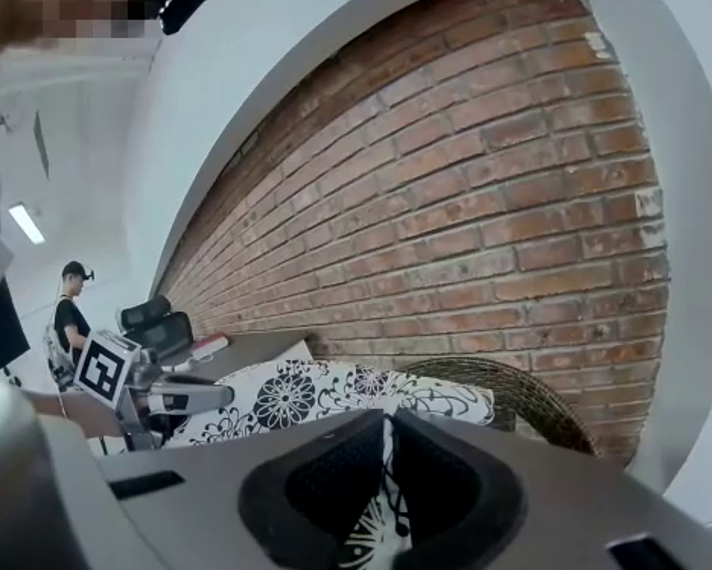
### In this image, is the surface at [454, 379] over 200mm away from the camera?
Yes

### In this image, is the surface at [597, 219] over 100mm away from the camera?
Yes

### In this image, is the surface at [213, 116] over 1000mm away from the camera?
No

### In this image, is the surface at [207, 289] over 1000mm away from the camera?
Yes

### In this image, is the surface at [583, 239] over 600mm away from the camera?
No

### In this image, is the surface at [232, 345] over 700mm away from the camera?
Yes

